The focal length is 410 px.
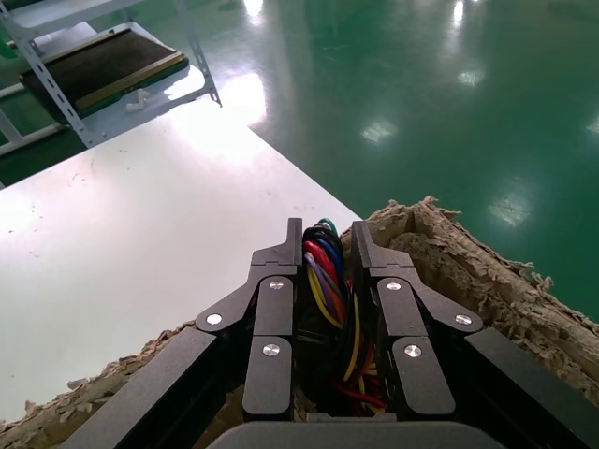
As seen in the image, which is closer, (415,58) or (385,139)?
(385,139)

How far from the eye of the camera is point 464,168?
5.170 feet

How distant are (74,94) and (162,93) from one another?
31.0 cm

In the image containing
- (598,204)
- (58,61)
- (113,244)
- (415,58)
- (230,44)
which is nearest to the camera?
(113,244)

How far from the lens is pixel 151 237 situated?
602 millimetres

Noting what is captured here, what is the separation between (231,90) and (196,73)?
72.3 cm

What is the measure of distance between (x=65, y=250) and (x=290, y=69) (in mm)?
1996

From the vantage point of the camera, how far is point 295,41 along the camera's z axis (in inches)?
102.59

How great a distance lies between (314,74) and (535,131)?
46.29 inches

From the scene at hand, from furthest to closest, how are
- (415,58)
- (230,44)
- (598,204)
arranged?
(230,44) → (415,58) → (598,204)

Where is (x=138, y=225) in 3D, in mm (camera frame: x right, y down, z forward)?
(-245, 2, 623)

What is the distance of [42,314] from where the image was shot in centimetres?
53.9

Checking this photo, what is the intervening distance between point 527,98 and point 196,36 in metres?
1.420

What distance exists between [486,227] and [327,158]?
70.8 centimetres

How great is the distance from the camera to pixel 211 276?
53.3 centimetres

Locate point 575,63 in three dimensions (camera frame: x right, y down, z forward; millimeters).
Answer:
(1300, -761, 1905)

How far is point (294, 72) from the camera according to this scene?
91.52 inches

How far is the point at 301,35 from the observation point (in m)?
2.646

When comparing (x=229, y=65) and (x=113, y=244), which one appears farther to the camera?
(x=229, y=65)

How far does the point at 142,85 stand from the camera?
5.008ft

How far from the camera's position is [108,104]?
1.475 metres

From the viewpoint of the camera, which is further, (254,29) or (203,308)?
(254,29)

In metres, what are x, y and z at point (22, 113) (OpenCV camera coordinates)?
(-1.630, -0.653, 2.404)
